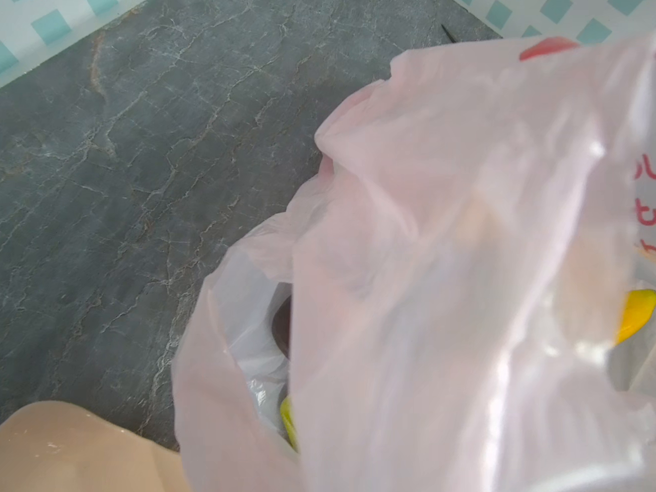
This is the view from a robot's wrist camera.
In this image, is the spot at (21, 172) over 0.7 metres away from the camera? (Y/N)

N.

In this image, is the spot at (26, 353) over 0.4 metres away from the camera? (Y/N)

N.

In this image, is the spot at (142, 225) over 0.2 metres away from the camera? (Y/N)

Y.

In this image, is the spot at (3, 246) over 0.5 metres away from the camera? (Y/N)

N.

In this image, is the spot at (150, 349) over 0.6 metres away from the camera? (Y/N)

N.

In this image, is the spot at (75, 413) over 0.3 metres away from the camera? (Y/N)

N.

